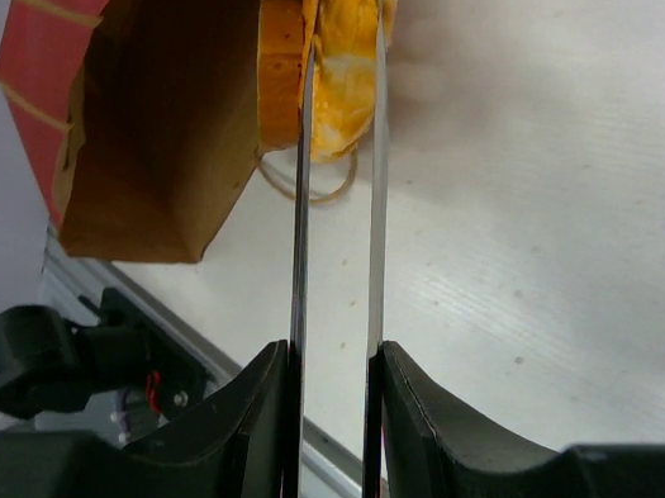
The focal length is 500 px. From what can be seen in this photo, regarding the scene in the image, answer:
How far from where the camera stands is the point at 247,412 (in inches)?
3.43

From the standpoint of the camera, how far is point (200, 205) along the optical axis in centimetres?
44.6

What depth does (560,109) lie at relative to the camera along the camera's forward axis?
0.250 metres

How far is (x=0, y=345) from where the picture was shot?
0.392m

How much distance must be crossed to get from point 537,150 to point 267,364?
7.95 inches

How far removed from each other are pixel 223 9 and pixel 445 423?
42.7cm

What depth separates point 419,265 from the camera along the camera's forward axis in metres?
0.303

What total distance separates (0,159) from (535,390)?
65.1 centimetres

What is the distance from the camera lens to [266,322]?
0.395 meters

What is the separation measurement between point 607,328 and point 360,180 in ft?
0.566

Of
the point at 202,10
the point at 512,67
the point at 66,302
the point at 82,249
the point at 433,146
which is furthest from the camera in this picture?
the point at 66,302

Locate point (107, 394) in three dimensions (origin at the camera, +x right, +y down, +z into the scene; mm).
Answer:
(-260, 168, 567)

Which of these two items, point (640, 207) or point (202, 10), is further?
point (202, 10)

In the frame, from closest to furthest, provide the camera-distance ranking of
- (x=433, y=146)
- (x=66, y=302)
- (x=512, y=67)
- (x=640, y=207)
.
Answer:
(x=640, y=207)
(x=512, y=67)
(x=433, y=146)
(x=66, y=302)

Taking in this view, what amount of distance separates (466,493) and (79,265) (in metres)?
0.660

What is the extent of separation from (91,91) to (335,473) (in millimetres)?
446

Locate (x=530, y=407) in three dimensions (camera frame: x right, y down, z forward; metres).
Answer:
(0.104, 0.083, 0.257)

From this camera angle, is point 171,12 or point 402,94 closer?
point 402,94

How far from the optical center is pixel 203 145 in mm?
445

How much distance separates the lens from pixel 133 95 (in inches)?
20.53

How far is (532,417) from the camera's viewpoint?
10.07 inches

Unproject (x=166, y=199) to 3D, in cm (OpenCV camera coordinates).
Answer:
(-15.5, -4.6, 46.9)
